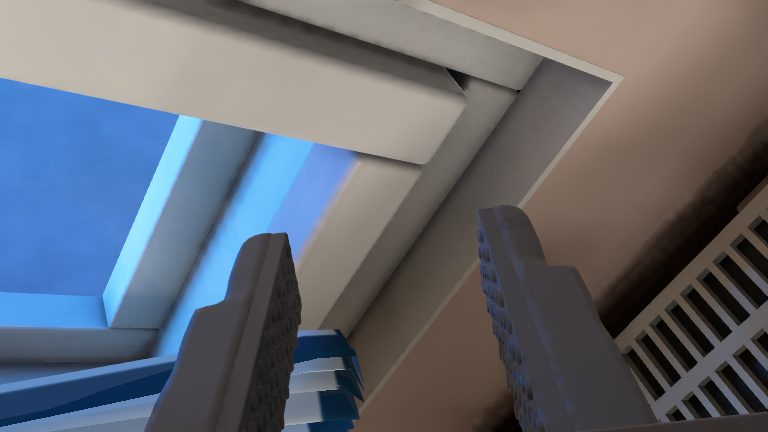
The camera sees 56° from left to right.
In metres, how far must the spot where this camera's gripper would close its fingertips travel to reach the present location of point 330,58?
0.131

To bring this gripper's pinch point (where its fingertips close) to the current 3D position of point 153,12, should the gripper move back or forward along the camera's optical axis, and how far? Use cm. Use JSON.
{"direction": "forward", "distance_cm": 6.8}

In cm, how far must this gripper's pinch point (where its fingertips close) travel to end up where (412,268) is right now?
23.3

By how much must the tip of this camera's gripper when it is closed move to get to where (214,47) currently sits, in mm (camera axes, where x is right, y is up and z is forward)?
(-59, 67, 85)

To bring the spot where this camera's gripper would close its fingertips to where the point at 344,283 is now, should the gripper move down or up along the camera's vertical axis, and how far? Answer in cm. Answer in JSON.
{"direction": "down", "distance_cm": 2.5}

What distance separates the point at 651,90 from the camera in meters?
0.319

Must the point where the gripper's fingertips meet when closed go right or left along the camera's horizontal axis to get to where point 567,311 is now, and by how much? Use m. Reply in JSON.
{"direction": "right", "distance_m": 0.029}

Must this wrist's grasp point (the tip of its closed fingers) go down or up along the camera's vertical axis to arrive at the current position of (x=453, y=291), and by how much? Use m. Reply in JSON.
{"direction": "down", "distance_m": 0.029}

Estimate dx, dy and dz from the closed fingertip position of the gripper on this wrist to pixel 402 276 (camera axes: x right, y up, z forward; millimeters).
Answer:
(10, -24, 237)

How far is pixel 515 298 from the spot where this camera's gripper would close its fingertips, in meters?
0.046

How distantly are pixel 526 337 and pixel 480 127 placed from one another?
0.249 meters

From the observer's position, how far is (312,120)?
0.288m

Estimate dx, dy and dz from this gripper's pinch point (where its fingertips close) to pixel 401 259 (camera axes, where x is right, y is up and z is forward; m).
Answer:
(0.009, -0.015, 0.240)

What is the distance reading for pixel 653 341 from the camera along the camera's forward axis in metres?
0.411

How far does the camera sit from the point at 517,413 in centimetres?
12.2

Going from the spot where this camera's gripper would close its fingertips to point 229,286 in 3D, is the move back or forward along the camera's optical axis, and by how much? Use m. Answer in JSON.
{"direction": "back", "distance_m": 0.022}

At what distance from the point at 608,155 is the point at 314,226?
14.2 centimetres

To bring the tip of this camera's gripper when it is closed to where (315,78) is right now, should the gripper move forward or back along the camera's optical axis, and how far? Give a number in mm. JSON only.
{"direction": "forward", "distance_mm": 110}

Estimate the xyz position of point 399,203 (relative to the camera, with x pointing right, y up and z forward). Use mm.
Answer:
(7, 6, 344)
